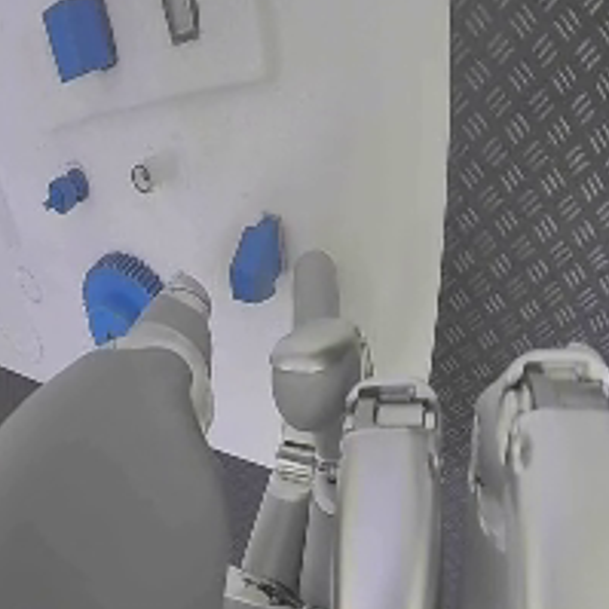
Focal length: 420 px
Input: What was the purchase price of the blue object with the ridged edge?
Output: The photo cannot show its price.
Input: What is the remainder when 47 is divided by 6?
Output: The remainder is 5, since 6 multiplied by 7 equals 42.
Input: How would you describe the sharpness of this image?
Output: The image is somewhat soft and low in resolution, with limited fine detail.
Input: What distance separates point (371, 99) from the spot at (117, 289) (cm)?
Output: 13.1 cm
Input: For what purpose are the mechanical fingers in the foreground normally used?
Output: They are normally used to grasp and manipulate objects.
